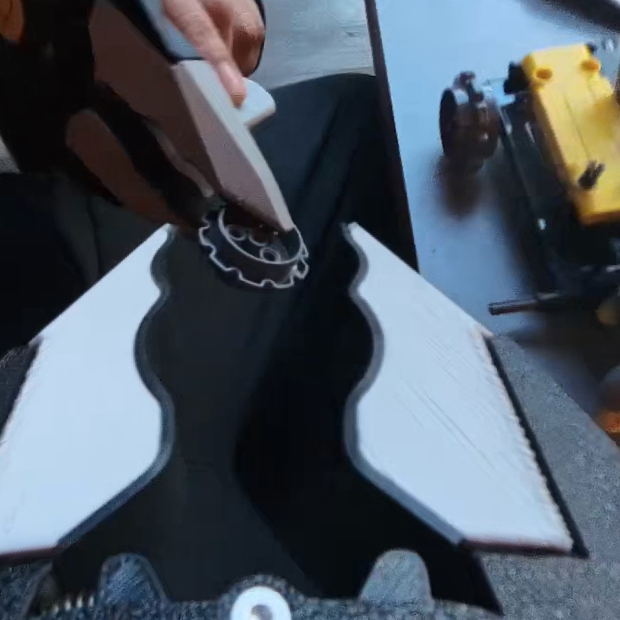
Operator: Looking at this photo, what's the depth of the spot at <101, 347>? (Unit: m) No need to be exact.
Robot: From where the picture was taken, the spot at <101, 347> is about 0.09 m away.
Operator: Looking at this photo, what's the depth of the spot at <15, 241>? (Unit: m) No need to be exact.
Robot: From where the picture was taken, the spot at <15, 241> is about 0.28 m away.
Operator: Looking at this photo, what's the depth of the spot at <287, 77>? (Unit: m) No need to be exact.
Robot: From where the picture was taken, the spot at <287, 77> is about 1.23 m away.
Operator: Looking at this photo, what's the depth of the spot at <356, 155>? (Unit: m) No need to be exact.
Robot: From where the picture was taken, the spot at <356, 155> is about 0.40 m away.
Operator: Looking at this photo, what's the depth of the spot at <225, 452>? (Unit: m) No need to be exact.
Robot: From where the picture was taken, the spot at <225, 452> is about 0.31 m away.
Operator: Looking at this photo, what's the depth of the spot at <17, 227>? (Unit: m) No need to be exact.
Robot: From where the picture was taken, the spot at <17, 227> is about 0.30 m away.
